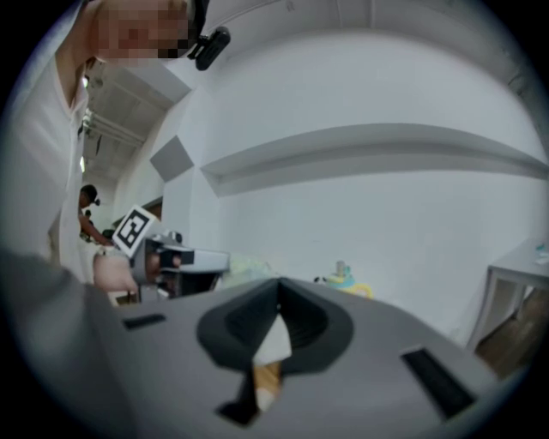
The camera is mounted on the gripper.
For this image, is the camera closer to the spot at (284, 155) or not, when compared with the spot at (356, 177)?
=> No
For this image, is the camera closer to the spot at (232, 187) or not, when compared with the spot at (301, 243)?
=> No
Can you estimate how far the spot at (252, 98) is from the spot at (284, 155)? (Unit: centimeters) No need to be exact.
=> Approx. 40 cm
Tell me how far into the scene the spot at (252, 98) sits, measured from the camera. (Unit: centimeters) No need to be exact.
=> Approx. 57 cm
Compute the depth of the spot at (267, 194) in camera coordinates. (Unit: centimeters) No need to be exact.
=> Approx. 65 cm
What distance separates the spot at (206, 142) from the camera? (Unit: centimeters) No need to be exact.
=> Approx. 65 cm
